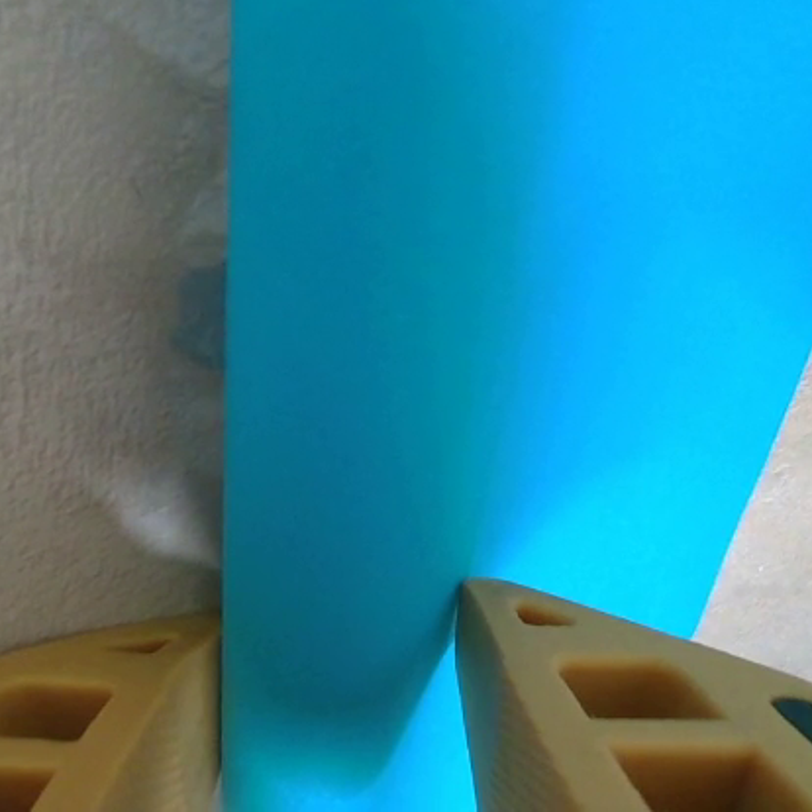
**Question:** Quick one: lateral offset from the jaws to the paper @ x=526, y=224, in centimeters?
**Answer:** Should be 2.0 cm right.

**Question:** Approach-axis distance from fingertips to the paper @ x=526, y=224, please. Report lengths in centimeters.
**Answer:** About 0.6 cm, forward only.

